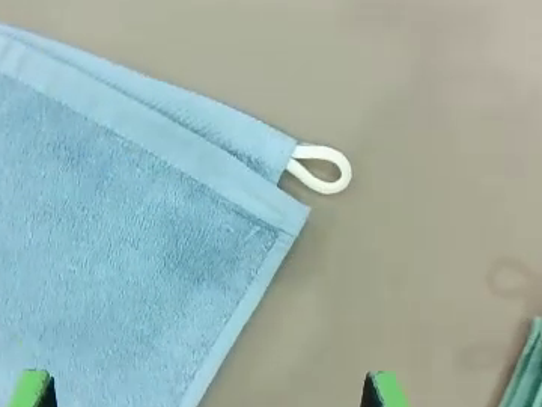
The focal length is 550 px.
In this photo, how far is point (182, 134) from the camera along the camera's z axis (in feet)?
0.824

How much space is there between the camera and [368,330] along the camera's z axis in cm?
26.2

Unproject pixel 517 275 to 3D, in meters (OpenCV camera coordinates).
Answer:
(0.132, 0.037, 0.271)

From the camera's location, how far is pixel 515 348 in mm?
271

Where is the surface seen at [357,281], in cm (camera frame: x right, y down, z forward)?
(4.2, 3.7, 26.2)

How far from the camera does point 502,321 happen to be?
0.270m

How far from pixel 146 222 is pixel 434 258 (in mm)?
143

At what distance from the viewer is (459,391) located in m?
0.267

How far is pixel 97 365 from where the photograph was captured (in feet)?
0.813

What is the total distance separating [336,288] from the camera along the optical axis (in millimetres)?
261

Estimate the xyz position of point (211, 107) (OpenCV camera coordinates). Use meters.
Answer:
(-0.028, -0.045, 0.255)

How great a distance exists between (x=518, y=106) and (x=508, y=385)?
150 mm

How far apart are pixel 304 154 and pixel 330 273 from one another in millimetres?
58

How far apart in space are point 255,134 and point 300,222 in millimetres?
46

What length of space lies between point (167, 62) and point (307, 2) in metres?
0.076

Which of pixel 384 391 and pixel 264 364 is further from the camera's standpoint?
pixel 264 364

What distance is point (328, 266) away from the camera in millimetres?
261

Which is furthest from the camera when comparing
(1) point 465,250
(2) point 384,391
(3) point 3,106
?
(1) point 465,250

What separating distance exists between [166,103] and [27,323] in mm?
128

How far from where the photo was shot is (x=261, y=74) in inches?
10.20

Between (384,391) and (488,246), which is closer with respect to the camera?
(384,391)

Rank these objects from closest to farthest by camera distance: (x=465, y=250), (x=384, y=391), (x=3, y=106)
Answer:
(x=384, y=391) → (x=3, y=106) → (x=465, y=250)
